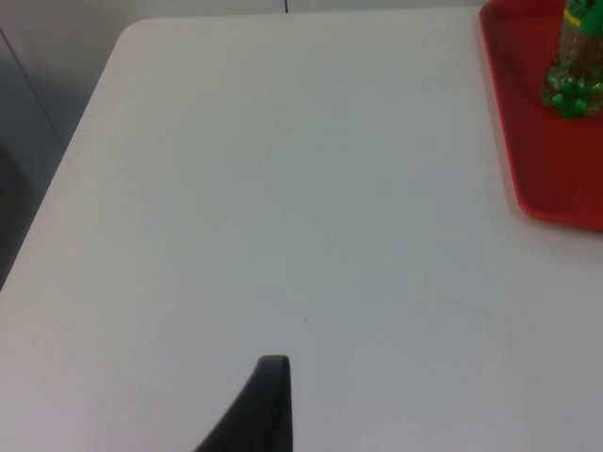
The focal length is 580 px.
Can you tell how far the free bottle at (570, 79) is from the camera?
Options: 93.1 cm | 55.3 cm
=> 55.3 cm
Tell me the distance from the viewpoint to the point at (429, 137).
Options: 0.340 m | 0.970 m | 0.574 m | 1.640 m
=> 0.574 m
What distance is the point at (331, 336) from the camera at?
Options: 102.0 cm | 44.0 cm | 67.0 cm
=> 44.0 cm
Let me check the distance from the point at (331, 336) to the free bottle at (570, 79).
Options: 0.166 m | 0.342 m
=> 0.342 m
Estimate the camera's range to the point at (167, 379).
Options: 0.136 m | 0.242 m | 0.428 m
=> 0.428 m
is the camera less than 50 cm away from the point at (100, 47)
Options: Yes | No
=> No
